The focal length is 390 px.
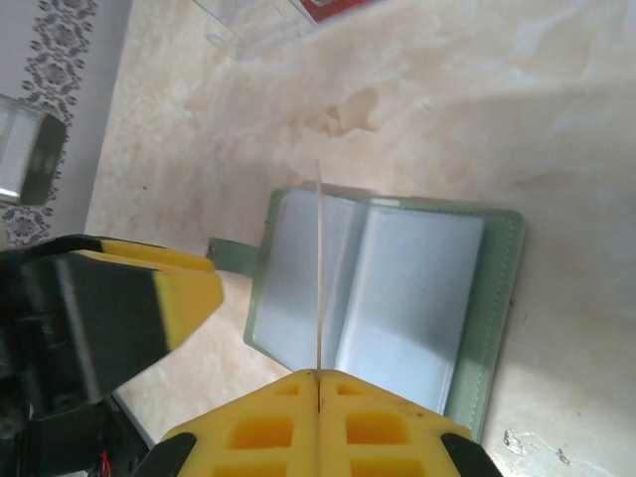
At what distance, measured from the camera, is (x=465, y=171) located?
17.0 centimetres

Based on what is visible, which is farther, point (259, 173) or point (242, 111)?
point (242, 111)

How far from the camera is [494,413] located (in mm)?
148

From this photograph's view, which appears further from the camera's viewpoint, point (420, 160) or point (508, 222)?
point (420, 160)

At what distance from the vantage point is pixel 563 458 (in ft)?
0.43

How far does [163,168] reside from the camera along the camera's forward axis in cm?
40.9

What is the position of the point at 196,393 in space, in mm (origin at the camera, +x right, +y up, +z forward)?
(-94, -116, 299)

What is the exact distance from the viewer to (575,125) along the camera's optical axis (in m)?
0.14

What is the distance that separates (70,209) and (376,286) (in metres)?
0.61

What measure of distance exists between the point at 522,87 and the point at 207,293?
0.16m

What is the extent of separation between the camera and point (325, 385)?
0.266 feet

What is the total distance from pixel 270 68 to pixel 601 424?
28.2 centimetres

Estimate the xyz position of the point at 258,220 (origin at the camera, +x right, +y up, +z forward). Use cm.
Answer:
(-4.2, 1.6, 27.4)

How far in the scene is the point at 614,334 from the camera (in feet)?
0.41

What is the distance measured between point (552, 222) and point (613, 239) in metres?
0.02

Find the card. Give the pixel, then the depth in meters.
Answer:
(319, 268), 0.205 meters

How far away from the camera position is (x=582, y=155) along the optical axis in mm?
139

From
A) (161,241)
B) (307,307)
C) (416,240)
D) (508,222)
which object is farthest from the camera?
(161,241)
